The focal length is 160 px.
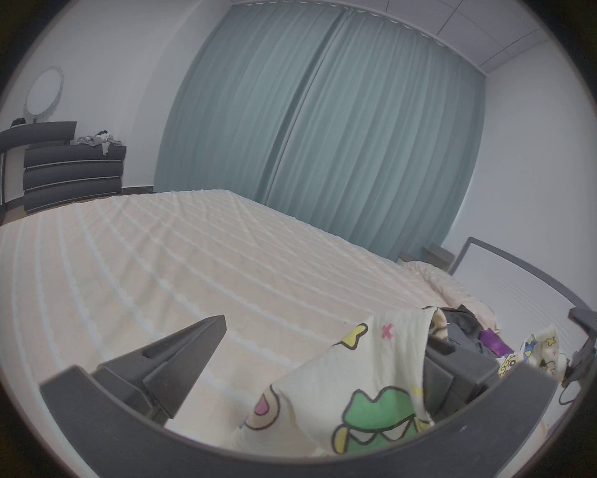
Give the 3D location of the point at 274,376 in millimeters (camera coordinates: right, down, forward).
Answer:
(-32, 192, 182)

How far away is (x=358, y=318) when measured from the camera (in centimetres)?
36.9

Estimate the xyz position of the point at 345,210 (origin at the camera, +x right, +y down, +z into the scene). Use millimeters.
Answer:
(406, -242, 1330)

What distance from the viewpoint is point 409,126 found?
3.399ft

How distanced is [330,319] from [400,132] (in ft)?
5.034

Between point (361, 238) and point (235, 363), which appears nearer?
point (235, 363)

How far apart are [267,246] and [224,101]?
164.1cm

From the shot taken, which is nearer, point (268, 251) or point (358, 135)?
point (268, 251)

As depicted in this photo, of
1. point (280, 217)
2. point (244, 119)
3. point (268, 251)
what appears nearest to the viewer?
point (268, 251)

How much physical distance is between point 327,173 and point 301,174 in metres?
0.219

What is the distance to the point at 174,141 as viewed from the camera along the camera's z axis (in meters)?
1.387

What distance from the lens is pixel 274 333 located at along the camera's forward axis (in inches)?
10.03

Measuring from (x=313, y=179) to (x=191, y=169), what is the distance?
4.244 feet

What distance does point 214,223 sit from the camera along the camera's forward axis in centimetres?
56.5

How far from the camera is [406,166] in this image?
113.6 cm

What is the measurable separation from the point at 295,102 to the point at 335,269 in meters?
1.410

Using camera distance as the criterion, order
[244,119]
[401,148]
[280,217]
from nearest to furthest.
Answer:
[280,217]
[401,148]
[244,119]

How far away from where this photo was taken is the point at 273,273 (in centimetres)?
42.8

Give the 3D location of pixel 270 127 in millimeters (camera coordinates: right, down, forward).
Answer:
(-237, -970, 1225)

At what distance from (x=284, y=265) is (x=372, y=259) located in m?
0.628

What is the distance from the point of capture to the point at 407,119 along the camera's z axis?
1.023 meters

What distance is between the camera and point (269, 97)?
115.0cm

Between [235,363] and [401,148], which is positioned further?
[401,148]
